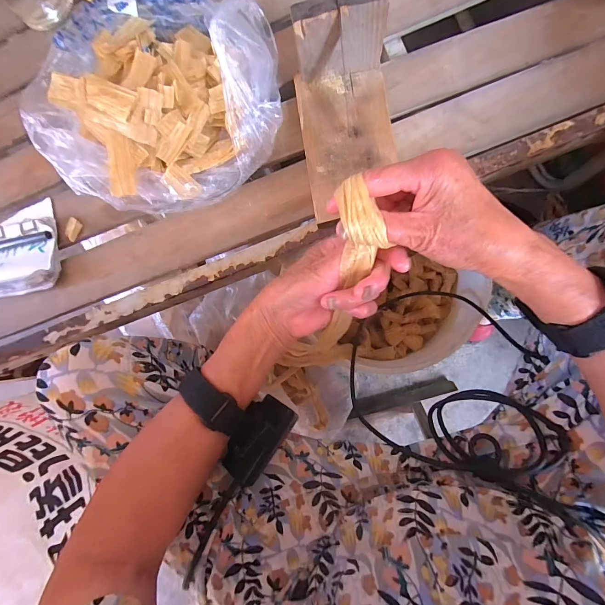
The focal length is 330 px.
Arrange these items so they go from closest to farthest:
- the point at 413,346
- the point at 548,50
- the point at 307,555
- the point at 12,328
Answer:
the point at 307,555 → the point at 548,50 → the point at 12,328 → the point at 413,346

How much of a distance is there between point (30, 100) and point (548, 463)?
63.8 cm

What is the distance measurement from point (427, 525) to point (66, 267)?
0.434 meters

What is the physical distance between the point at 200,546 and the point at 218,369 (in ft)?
0.479

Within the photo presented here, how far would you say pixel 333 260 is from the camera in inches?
10.03

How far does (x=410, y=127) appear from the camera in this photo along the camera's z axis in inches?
13.12

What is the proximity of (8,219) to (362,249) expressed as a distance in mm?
409

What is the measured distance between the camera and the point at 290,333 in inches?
10.88

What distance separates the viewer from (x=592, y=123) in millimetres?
312

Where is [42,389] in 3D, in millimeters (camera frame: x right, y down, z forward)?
(-211, 70, 268)

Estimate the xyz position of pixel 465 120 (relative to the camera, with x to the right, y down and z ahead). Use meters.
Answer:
(0.161, -0.181, 0.327)

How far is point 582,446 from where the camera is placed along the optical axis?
0.854ft

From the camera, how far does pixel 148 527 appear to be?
221 mm

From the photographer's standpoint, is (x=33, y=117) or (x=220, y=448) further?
(x=33, y=117)

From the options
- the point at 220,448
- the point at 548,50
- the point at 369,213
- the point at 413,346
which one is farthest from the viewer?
the point at 413,346

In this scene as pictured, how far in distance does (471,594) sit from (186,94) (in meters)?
0.456

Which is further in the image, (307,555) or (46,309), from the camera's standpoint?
(46,309)

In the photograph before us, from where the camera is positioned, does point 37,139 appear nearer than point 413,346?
Yes

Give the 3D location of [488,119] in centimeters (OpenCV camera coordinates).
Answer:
(18.2, -18.0, 32.4)

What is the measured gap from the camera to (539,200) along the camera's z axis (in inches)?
26.08

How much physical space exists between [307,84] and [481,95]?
0.174 meters

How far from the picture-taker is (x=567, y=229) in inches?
16.15

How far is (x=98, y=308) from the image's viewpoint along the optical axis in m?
0.361
